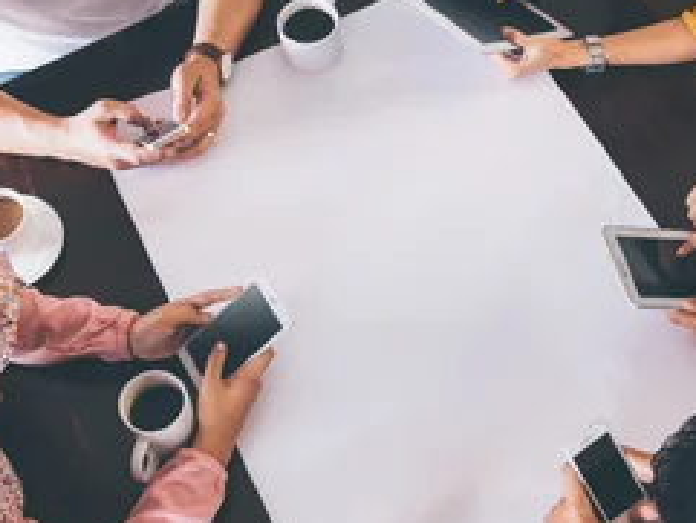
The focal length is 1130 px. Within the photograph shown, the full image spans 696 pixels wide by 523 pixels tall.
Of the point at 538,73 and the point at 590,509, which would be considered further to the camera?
the point at 538,73

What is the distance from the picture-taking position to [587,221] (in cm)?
159

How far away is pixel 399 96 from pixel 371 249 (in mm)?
277

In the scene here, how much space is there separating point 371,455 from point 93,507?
351 millimetres

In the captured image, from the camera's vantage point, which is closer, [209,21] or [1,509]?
[1,509]

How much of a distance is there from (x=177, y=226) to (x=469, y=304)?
16.8 inches

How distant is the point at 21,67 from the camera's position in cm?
207

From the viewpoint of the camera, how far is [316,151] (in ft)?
5.48

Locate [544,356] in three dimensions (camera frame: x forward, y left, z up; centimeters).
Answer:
(149, -26, -13)

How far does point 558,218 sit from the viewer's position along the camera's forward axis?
62.9 inches

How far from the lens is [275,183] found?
64.7 inches

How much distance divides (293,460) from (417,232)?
37 cm

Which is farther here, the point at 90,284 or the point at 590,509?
the point at 90,284

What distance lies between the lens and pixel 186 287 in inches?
61.4

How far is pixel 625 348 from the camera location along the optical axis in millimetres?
1495

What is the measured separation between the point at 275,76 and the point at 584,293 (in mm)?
587

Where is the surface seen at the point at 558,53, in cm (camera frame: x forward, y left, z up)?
(168, -32, 31)

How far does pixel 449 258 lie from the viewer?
5.14 ft

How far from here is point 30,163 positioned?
65.9 inches

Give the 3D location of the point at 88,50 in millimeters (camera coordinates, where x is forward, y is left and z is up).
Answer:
(1766, 401, 326)

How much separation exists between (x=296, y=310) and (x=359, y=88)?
40 centimetres
